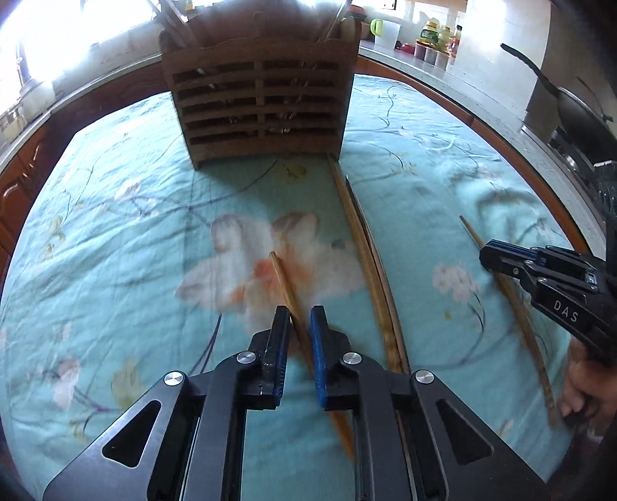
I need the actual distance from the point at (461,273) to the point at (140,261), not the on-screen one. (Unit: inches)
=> 9.1 inches.
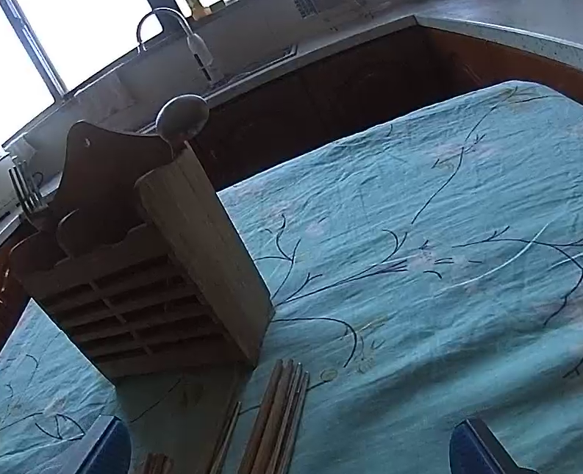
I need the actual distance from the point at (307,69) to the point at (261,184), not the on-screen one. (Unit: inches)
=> 29.6 inches.
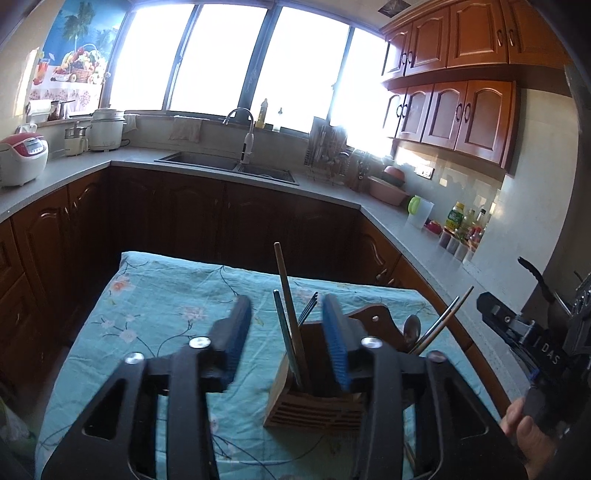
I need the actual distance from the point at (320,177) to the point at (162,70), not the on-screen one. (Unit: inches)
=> 62.5 inches.
